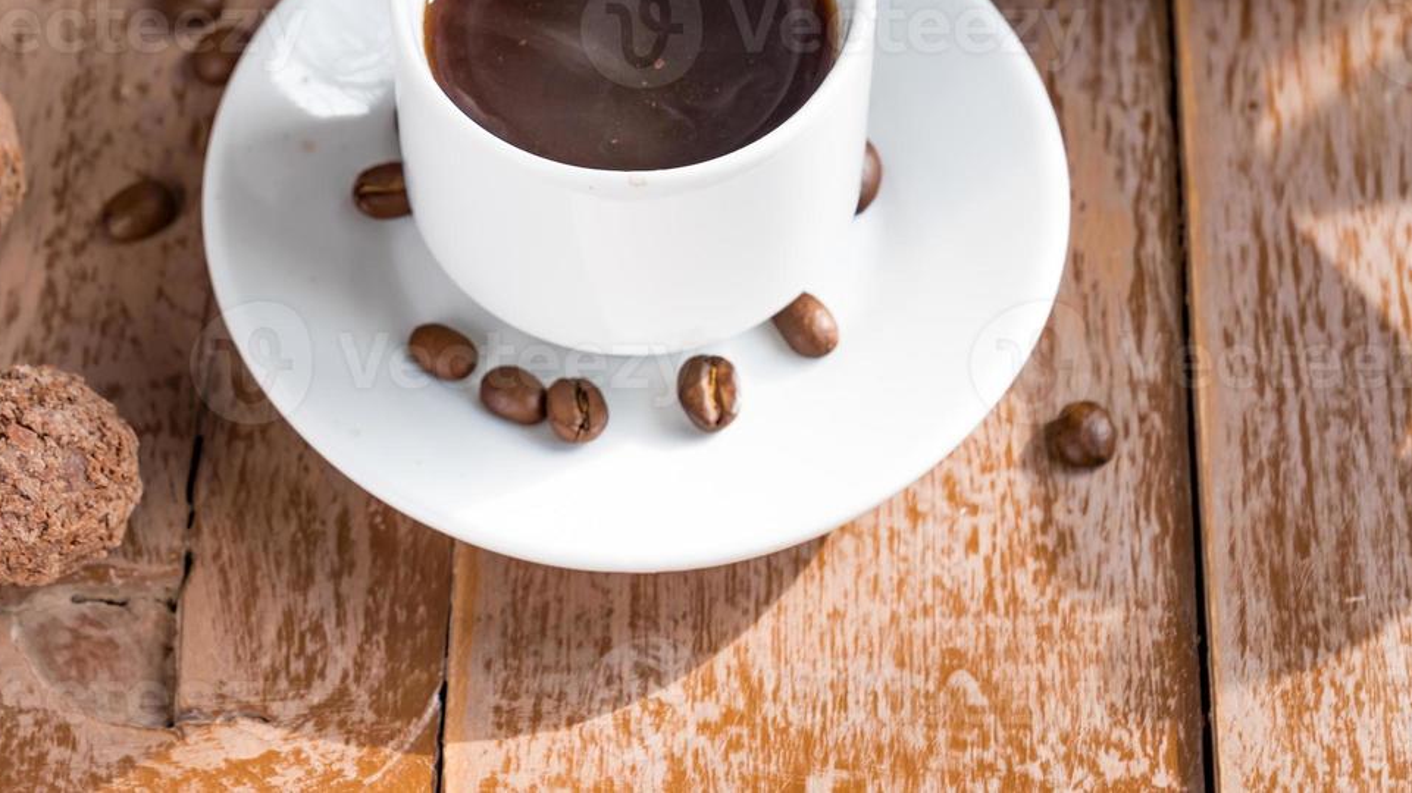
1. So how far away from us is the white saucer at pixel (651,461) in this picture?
About 17 in from the camera.
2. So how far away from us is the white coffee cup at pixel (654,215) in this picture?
About 16 in from the camera.
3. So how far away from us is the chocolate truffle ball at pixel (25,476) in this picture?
About 18 in from the camera.
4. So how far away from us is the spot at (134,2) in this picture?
About 21 in from the camera.
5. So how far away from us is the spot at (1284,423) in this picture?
About 19 in from the camera.
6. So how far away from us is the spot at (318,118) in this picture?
About 19 in from the camera.
